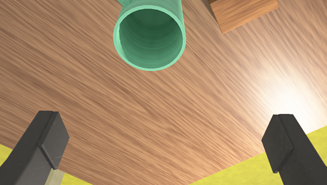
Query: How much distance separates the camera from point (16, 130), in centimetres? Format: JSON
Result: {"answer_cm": 47.5}
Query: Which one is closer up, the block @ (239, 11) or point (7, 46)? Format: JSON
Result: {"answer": "block @ (239, 11)"}
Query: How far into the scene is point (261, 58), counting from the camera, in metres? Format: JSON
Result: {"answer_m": 0.357}
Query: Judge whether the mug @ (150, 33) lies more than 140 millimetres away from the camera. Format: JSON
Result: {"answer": true}
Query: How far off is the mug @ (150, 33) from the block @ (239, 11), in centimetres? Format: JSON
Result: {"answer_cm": 11.4}
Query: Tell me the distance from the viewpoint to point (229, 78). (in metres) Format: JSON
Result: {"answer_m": 0.383}
